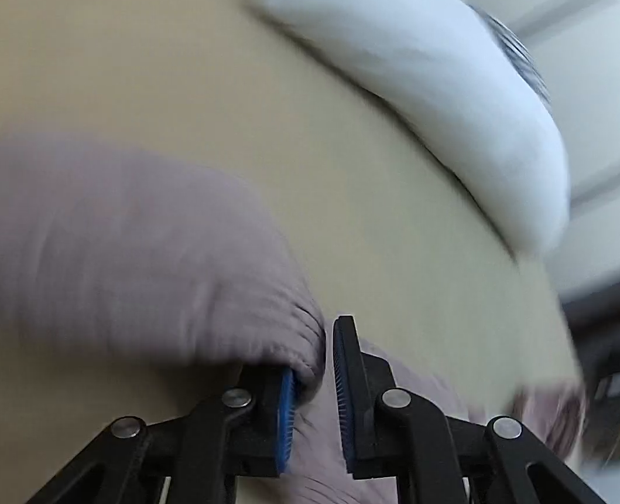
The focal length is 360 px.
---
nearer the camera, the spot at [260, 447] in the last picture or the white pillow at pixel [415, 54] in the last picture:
The spot at [260, 447] in the last picture.
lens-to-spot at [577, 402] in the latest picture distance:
50.4 cm.
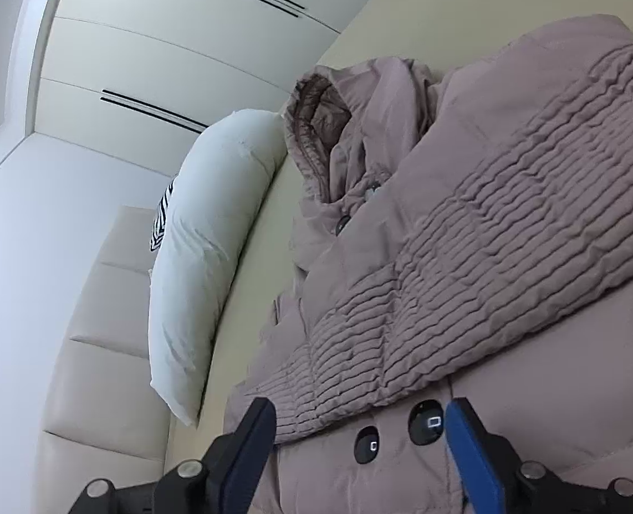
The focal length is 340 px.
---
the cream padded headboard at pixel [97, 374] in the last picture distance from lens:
109.1 cm.
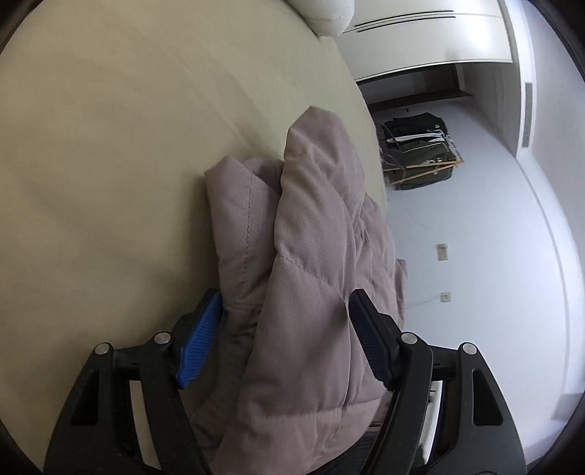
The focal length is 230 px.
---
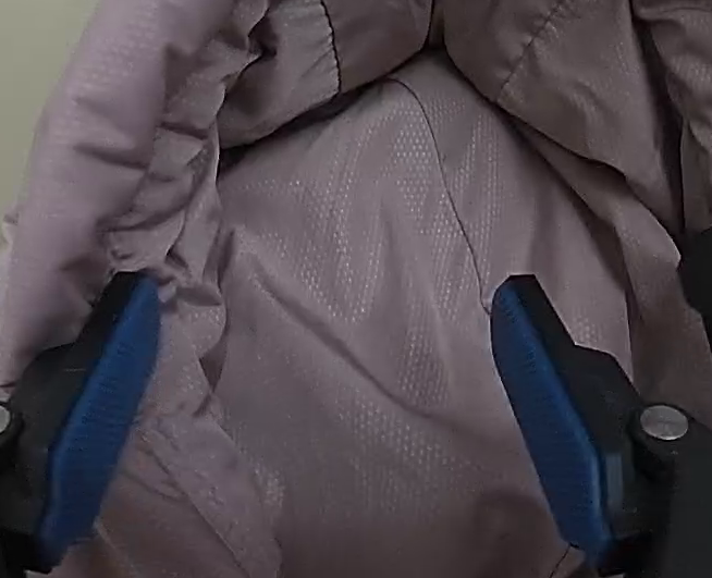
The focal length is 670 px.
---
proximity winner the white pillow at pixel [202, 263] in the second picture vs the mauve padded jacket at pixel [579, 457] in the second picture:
The mauve padded jacket.
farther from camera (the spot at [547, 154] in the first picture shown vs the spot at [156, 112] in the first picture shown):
The spot at [547, 154] in the first picture shown.
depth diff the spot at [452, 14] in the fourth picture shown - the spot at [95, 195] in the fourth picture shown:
7.1 cm.
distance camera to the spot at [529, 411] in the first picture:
49.3 cm.
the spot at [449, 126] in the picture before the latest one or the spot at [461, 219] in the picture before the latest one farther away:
The spot at [449, 126] in the picture before the latest one.
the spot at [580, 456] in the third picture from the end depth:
7.9 cm.
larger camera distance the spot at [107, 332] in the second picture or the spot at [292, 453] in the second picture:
The spot at [107, 332] in the second picture.
